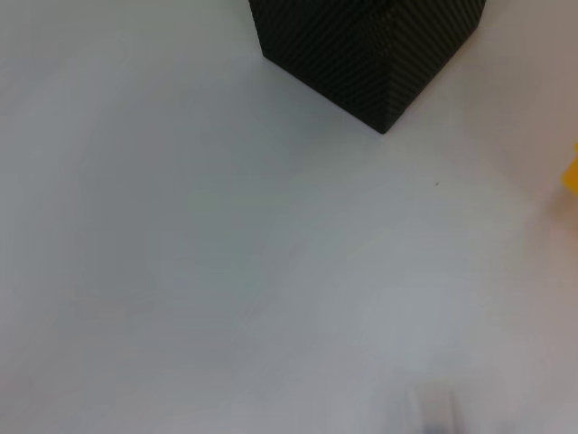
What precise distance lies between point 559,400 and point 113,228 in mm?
187

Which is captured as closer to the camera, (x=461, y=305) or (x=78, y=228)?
(x=461, y=305)

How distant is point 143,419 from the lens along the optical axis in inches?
8.21

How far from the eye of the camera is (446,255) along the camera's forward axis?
217 millimetres

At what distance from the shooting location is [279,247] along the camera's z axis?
0.740 feet

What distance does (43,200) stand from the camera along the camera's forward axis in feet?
0.807

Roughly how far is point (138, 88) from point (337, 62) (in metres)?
0.102

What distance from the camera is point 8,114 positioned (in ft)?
0.869

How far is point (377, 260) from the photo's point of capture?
219 mm

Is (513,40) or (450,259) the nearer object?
(450,259)

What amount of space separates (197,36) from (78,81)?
61 mm

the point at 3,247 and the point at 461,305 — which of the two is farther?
the point at 3,247

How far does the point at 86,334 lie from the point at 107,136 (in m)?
0.090

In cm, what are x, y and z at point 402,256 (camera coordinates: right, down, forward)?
(4.3, 1.5, 21.8)

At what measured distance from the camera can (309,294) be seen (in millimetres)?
217

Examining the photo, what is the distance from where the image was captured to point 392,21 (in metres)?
0.174

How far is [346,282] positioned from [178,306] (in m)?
0.069

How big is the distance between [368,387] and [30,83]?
0.213m

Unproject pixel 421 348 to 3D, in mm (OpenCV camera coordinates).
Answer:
(47, 49, 206)

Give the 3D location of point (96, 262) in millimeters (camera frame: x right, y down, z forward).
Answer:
(-84, 19, 233)

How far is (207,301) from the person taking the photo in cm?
22.1
